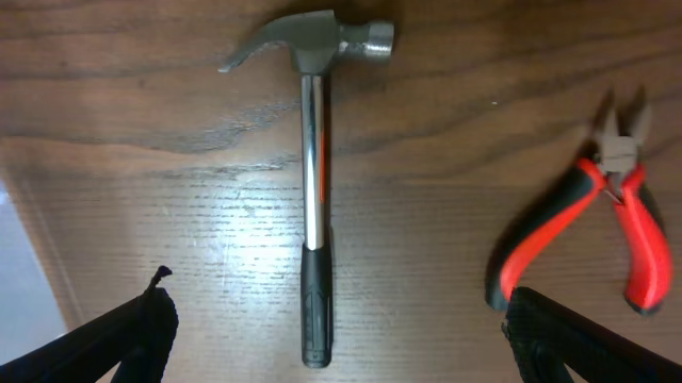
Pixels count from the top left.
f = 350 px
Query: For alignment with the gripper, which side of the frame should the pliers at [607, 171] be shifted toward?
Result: left
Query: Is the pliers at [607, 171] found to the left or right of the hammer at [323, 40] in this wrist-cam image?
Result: right
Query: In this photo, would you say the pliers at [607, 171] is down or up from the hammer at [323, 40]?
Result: down
